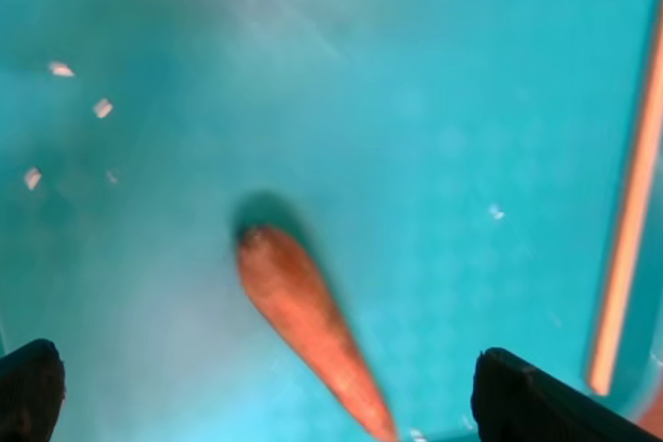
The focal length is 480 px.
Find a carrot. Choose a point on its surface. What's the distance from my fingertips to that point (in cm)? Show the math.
Where the fingertips would meet: at (265, 366), depth: about 9.5 cm
Carrot: at (284, 284), depth: about 17.6 cm
Forward = object depth - fingertip depth = 17.6 - 9.5 = 8.1 cm
Right of the fingertips: about 0.6 cm
Down from the fingertips: about -0.2 cm
Total distance = sqrt(forward^2 + right^2 + down^2) = sqrt(8.1^2 + 0.6^2 + (-0.2)^2) = 8.1 cm
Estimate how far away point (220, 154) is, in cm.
17.5
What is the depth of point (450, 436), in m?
0.23
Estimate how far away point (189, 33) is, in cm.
16.1
